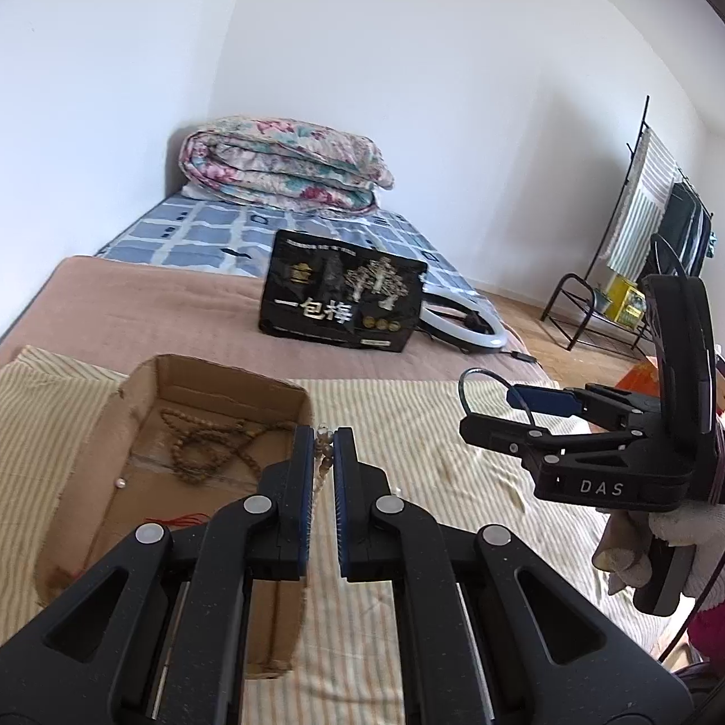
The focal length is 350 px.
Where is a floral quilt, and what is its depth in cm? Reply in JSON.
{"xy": [277, 162], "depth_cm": 104.7}
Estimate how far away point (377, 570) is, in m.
0.064
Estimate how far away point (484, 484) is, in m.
0.360
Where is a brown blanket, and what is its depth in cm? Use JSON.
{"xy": [111, 315], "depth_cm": 44.4}
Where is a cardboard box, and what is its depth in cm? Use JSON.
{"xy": [130, 441], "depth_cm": 28.6}
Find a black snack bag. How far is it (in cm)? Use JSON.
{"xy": [330, 292], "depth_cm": 49.2}
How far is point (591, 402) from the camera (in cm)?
18.3
